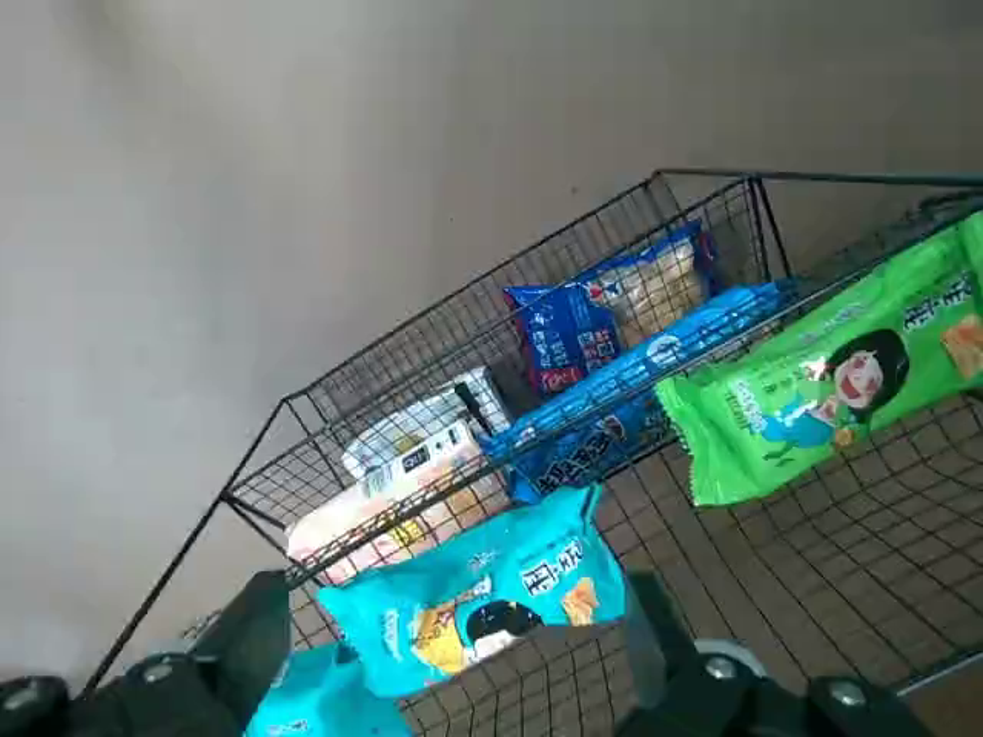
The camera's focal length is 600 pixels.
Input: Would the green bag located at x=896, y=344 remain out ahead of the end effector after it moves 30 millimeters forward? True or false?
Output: True.
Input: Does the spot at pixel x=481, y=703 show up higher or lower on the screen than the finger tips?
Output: Lower.
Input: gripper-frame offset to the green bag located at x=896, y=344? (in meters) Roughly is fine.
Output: 0.14 meters to the right, 0.06 meters up and 0.05 meters forward.
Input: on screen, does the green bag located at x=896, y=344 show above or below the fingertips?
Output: Above.
